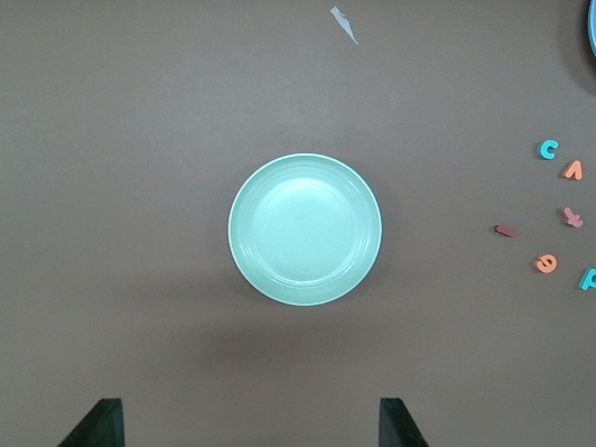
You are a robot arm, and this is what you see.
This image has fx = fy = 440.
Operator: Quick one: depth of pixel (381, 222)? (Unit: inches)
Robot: 22.2 inches
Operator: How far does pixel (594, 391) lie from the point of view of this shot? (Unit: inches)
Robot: 24.9 inches
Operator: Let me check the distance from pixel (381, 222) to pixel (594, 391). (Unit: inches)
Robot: 16.2 inches
